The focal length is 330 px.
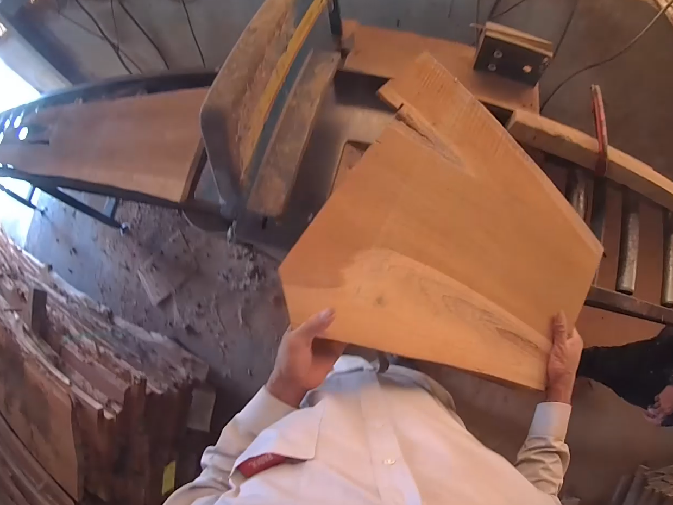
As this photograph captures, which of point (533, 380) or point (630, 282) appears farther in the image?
point (630, 282)

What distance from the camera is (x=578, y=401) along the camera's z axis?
4.996ft

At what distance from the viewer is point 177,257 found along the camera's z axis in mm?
1721

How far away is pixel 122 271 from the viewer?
1.754m

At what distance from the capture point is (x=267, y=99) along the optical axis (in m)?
0.509

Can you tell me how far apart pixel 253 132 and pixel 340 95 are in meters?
0.401

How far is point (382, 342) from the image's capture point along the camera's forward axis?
42.6 cm

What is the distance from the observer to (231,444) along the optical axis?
38.2 centimetres

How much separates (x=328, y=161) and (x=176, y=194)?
366mm

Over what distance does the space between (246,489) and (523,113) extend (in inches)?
31.41

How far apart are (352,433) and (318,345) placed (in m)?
0.146

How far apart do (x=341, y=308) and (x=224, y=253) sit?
4.534 ft

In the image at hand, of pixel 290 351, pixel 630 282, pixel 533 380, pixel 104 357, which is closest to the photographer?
pixel 290 351

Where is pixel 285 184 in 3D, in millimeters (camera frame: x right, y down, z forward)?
(-88, -116, 555)

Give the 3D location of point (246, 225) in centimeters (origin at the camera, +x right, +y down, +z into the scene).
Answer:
(-19.6, -5.8, 70.5)

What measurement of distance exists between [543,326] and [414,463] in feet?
1.180

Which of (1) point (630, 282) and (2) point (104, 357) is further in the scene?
(2) point (104, 357)

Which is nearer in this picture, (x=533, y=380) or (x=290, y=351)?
(x=290, y=351)

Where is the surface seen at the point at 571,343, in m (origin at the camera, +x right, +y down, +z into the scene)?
(0.400, 0.158, 0.453)

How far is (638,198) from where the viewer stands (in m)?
0.619

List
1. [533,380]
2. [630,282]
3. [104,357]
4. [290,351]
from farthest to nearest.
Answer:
[104,357] > [630,282] > [533,380] > [290,351]

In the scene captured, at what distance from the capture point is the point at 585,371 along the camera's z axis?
3.860 feet

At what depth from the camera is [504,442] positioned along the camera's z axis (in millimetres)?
1432
